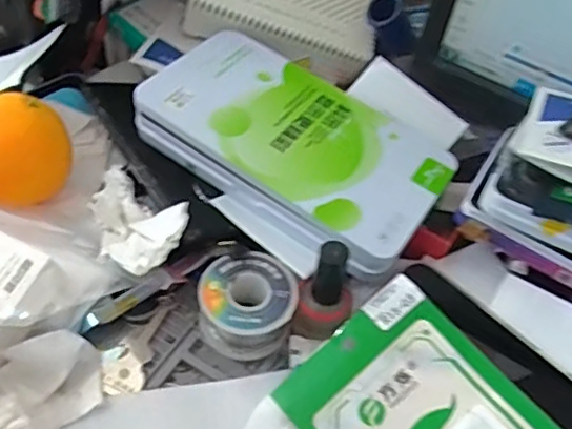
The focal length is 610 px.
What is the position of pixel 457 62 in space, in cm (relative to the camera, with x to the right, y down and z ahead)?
(12.2, -10.8, 43.4)

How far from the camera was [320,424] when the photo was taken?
12.59 inches

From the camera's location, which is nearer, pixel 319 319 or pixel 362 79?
pixel 319 319

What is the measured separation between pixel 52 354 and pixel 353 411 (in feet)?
0.529

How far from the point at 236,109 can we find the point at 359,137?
80 millimetres

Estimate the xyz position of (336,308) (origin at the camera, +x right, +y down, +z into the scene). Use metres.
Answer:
(0.029, 0.053, 0.348)

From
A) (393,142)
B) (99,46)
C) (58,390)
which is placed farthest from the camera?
(99,46)

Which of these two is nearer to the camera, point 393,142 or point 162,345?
point 162,345

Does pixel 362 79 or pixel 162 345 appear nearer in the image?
pixel 162 345

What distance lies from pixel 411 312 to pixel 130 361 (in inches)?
6.27

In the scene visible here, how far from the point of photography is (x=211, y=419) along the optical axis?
0.328m

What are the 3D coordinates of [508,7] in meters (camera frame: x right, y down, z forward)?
(0.142, -0.132, 0.392)

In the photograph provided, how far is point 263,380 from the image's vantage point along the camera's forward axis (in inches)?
13.54

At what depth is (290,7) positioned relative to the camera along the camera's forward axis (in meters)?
0.452

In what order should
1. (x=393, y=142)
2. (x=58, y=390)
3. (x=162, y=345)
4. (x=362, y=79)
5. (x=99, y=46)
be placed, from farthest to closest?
(x=99, y=46)
(x=362, y=79)
(x=393, y=142)
(x=162, y=345)
(x=58, y=390)

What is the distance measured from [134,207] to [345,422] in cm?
17.5

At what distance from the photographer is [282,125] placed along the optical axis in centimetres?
38.8

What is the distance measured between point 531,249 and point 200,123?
20.9cm

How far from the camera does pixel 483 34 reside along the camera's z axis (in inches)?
16.15

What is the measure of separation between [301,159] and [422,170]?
0.252 ft

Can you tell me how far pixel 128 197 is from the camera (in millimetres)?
370

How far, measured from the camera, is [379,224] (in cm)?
35.3

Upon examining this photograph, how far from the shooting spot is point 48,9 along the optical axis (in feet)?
1.412
